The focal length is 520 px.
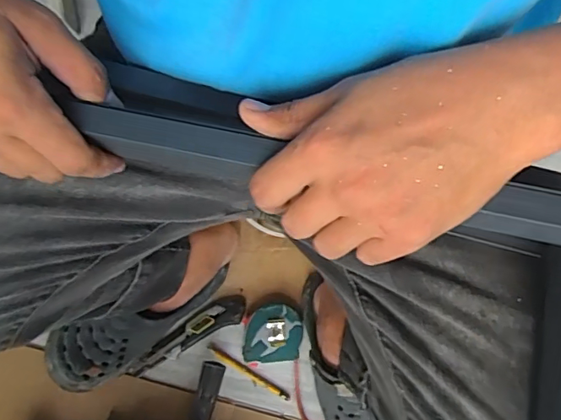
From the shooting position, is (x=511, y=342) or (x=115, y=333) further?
(x=115, y=333)

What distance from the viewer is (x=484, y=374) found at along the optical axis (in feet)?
0.99

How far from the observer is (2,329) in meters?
0.37

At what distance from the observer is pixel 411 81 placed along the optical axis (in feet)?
0.75

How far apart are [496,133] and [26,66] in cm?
22.2

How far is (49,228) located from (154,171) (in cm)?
8.2

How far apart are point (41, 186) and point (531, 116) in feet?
0.99

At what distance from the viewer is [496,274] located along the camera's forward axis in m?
0.33

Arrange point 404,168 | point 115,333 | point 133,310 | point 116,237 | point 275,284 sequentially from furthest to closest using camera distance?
point 275,284, point 115,333, point 133,310, point 116,237, point 404,168

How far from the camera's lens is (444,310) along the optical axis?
1.070ft

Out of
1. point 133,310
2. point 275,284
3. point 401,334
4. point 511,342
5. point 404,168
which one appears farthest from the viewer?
point 275,284

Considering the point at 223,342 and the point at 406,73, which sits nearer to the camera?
the point at 406,73

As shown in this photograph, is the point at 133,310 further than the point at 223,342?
No

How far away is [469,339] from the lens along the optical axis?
31.4 centimetres

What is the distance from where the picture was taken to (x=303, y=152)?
23.6 centimetres

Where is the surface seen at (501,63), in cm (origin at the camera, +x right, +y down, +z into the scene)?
(9.4, -6.2, 22.1)

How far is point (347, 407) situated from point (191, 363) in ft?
0.73

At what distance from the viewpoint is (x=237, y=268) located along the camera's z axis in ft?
2.40

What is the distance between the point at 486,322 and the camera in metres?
0.31

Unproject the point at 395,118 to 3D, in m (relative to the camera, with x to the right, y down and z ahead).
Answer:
(0.050, -0.040, 0.225)

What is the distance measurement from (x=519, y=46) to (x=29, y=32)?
0.23 metres

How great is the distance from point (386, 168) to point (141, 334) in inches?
20.32

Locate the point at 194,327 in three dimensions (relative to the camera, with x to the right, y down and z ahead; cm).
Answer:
(-11.8, 16.2, 70.5)
